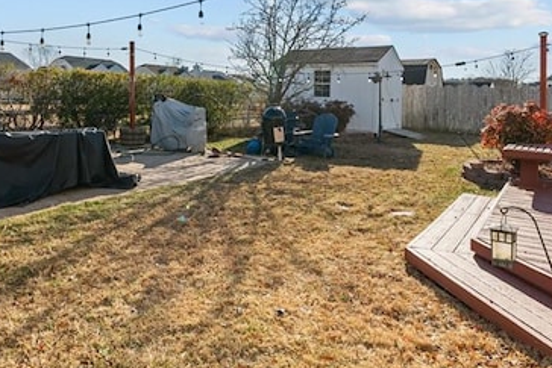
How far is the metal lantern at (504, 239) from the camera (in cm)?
278.3
